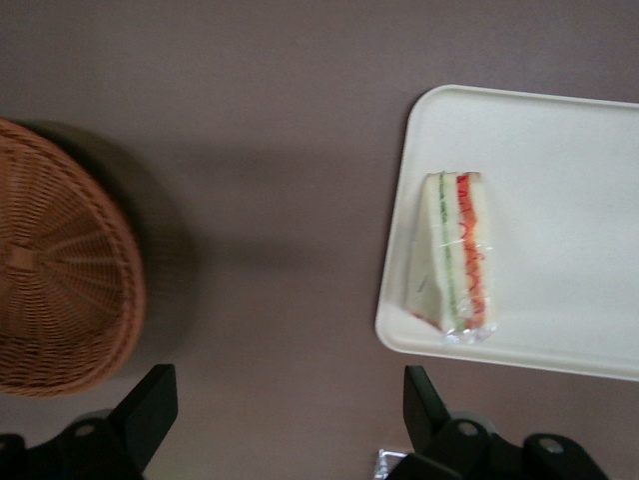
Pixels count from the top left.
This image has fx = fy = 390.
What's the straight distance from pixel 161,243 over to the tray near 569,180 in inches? 15.7
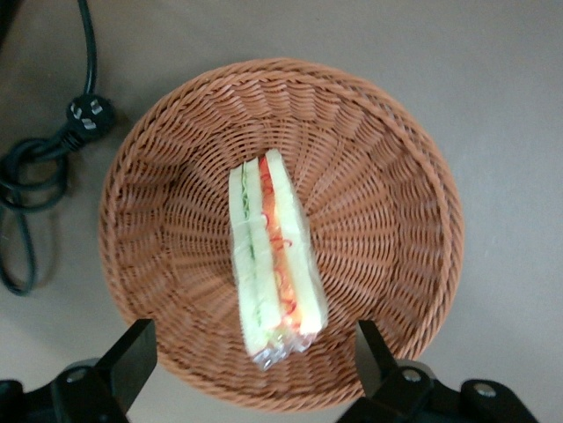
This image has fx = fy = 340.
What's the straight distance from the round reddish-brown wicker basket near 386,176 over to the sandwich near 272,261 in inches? 5.1
